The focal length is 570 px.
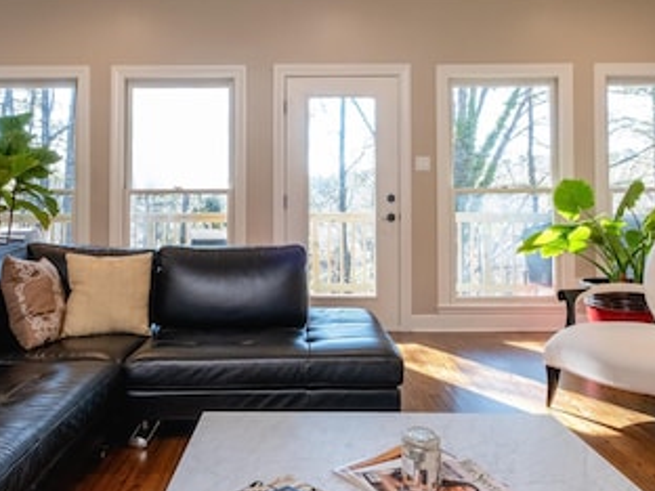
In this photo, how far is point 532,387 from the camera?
3.22 m

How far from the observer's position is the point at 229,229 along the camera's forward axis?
461cm

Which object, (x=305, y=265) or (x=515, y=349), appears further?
(x=515, y=349)

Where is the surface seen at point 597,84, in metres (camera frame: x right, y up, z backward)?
(2.16, 1.29, -4.46)

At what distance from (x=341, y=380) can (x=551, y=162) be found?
120 inches

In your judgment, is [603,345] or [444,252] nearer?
[603,345]

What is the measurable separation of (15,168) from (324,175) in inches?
87.4

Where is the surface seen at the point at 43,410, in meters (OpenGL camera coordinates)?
(-0.88, -0.50, -1.78)

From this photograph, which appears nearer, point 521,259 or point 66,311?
point 66,311

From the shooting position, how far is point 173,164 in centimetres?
460

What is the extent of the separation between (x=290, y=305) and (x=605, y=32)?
137 inches

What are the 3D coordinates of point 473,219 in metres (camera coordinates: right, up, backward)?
(1.20, 0.23, -4.62)

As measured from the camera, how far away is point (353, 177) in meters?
4.59

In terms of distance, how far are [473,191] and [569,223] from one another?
765 mm

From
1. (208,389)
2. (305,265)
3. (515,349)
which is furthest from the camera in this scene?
(515,349)

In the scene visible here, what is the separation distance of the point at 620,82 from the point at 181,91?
356cm

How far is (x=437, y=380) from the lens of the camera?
3.36 metres

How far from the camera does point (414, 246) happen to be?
4556 mm

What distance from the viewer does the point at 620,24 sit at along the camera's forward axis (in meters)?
4.44

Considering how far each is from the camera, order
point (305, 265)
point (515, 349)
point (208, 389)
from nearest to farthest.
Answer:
point (208, 389) → point (305, 265) → point (515, 349)

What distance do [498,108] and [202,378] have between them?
3350 millimetres

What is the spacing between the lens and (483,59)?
176 inches

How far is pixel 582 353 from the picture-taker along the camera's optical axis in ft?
8.66
